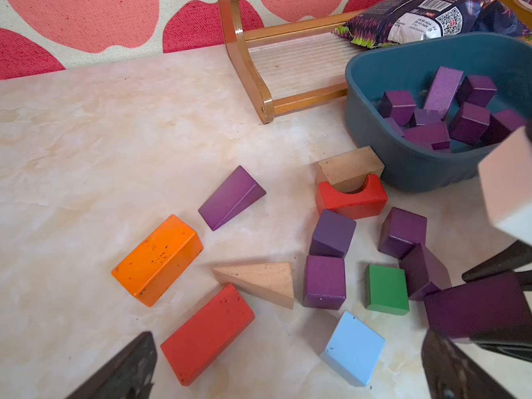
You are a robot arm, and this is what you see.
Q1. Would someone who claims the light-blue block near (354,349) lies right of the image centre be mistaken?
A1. no

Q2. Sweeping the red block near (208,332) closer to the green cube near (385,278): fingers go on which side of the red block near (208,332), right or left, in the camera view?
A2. left

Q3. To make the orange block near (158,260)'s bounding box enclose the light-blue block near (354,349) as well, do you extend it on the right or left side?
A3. right

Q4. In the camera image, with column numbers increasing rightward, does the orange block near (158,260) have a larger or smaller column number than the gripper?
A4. smaller

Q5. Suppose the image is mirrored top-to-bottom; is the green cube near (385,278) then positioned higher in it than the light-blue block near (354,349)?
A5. no

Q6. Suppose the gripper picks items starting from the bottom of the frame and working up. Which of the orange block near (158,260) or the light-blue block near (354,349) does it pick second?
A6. the orange block

